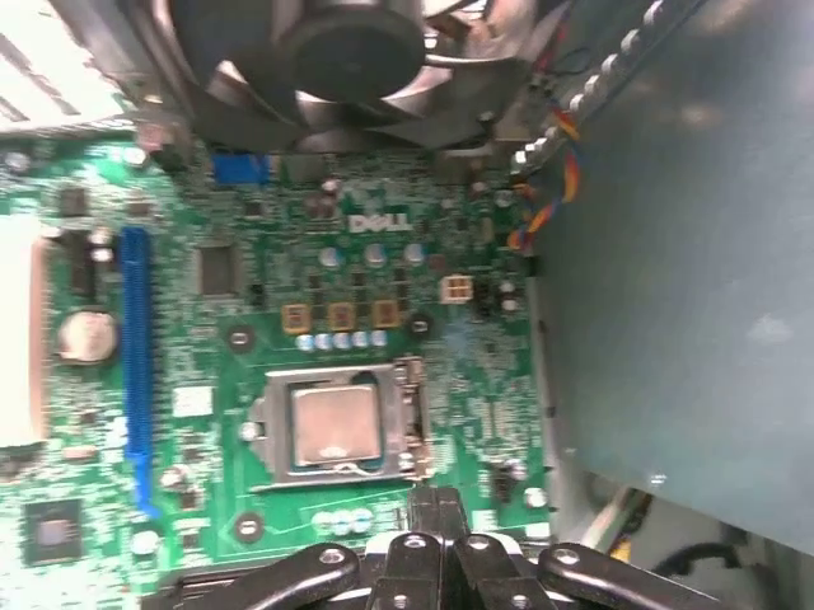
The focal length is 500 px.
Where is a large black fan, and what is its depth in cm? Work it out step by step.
Location: (219, 45)
Edge pixels: (163, 75), (527, 75)
Apparent size = 527 − 163 = 364 px
Physical size ≈ 9.1 cm
Depth = focal length × physical size / apparent size = 500 × 9.1 / 364 = 12.5 cm
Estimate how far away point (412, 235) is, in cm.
22.1
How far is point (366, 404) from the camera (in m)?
0.204
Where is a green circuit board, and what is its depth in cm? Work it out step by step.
Location: (242, 253)
Edge pixels: (47, 374), (532, 374)
Apparent size = 532 − 47 = 485 px
Physical size ≈ 19.8 cm
Depth = focal length × physical size / apparent size = 500 × 19.8 / 485 = 20.4 cm
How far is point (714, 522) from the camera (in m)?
0.231
